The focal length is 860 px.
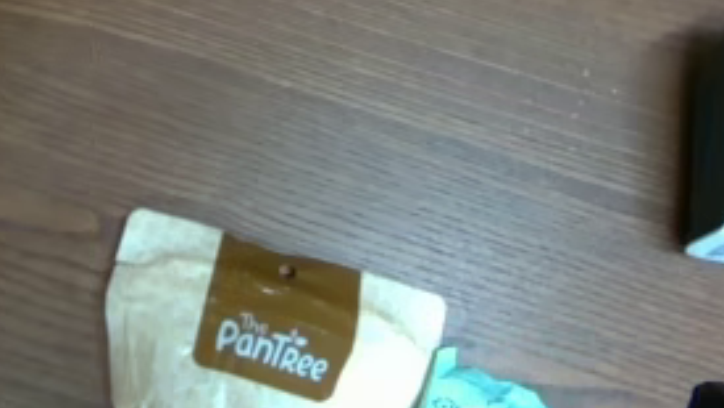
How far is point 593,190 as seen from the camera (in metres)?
0.444

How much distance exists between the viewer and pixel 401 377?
397 mm

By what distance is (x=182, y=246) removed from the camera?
385 millimetres

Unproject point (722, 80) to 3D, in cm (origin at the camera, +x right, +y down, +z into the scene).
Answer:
(17.0, -6.0, 42.5)

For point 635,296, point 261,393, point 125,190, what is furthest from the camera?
point 635,296

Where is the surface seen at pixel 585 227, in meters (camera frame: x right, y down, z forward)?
(0.108, 0.010, 0.440)

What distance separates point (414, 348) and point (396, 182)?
79 mm

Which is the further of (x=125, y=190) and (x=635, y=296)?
(x=635, y=296)

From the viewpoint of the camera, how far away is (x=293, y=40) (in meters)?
0.426

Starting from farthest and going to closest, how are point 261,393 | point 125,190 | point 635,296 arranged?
point 635,296
point 125,190
point 261,393

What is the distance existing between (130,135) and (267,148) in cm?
6.7

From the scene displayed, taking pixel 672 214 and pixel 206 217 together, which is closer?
pixel 206 217

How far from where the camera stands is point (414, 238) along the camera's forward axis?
42.4cm

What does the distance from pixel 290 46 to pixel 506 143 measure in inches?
4.66

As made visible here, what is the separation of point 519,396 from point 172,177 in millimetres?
189

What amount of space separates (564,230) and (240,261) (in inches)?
6.38

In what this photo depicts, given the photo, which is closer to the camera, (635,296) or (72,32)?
(72,32)

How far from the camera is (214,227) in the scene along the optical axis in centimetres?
40.7

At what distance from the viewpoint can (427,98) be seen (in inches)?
17.10

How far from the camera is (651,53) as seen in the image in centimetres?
45.9

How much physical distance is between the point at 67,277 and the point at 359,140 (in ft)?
0.507

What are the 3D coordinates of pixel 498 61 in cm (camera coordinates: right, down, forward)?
(6.9, -7.3, 44.3)

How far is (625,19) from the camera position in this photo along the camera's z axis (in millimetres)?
459
